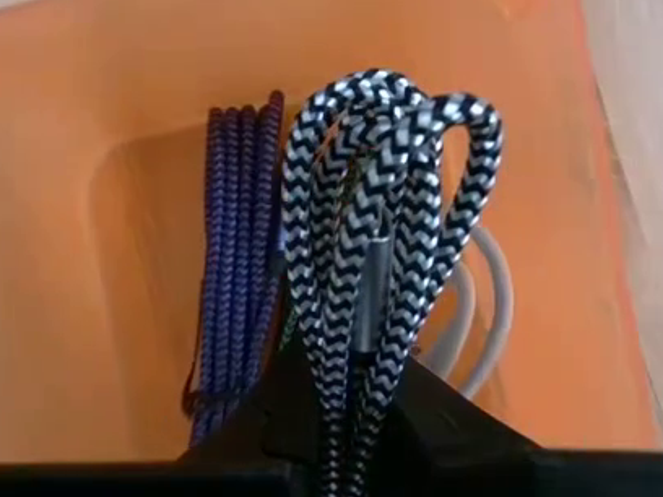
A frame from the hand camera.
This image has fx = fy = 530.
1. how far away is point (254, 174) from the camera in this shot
approximately 139 millimeters
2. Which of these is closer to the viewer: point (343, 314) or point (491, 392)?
point (343, 314)
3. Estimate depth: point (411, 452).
approximately 62 millimeters
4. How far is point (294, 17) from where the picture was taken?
approximately 150 millimeters
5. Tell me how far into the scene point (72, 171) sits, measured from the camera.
approximately 153 millimeters
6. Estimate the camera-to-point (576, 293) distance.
approximately 148 millimeters
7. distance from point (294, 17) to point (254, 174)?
approximately 49 millimeters
